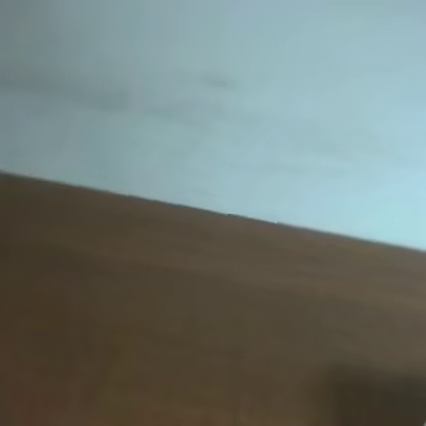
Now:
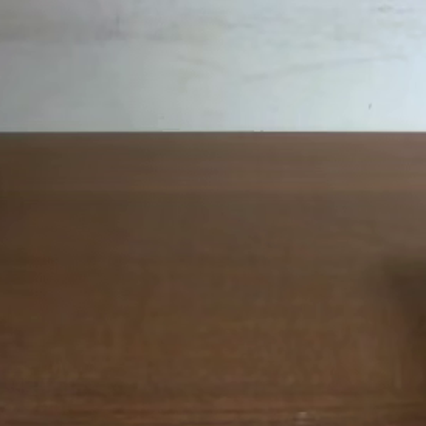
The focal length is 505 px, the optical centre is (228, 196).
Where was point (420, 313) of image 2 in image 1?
[351, 425]
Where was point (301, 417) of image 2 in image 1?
out of view
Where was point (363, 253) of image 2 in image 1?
[309, 356]
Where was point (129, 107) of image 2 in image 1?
[116, 171]
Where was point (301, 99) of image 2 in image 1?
[276, 194]
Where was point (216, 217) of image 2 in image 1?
[181, 297]
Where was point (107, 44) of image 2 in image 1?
[109, 111]
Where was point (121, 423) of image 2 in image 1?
out of view
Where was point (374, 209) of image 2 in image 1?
[325, 314]
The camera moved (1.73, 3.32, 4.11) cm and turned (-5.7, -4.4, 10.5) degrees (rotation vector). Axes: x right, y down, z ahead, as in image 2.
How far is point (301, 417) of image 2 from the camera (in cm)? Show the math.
Match in image 1: out of view, so can't triangulate
Depth ≈ 27.9 cm
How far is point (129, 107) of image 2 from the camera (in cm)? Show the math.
Match in image 1: (116, 171)
Lens distortion: small
With the camera's turn undone = (116, 171) rotated by (5.7, 4.4, -10.5) degrees = (148, 138)
Parallax in y = 138 - 107 = 31 px
Pixels from centre = 138 - 196 = -58 px
Depth = (focal length · move down - pixels from centre · move ahead) / parallax = (505 · 3.32 - (-58) · 4.11) / 31 = (1676.6 - (-238.38)) / 31 = 1914.98 / 31 = 61.8 cm
